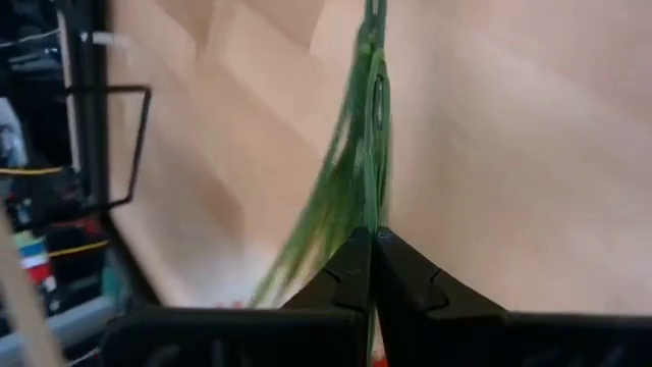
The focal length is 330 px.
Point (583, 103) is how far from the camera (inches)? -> 4.5
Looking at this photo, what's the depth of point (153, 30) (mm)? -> 306
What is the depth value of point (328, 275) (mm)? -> 71
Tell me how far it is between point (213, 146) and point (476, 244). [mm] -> 223
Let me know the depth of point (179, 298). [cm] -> 42.9
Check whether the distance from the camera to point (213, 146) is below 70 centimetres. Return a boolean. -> true
